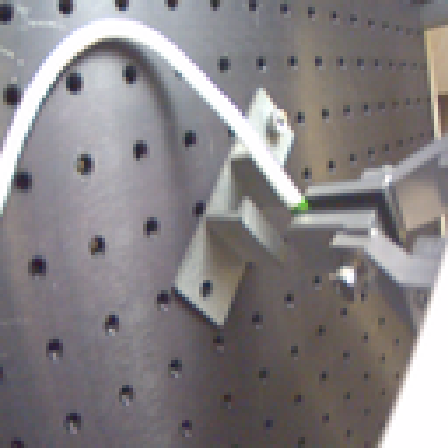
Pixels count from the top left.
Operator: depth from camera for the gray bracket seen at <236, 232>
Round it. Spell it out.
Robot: sixteen centimetres
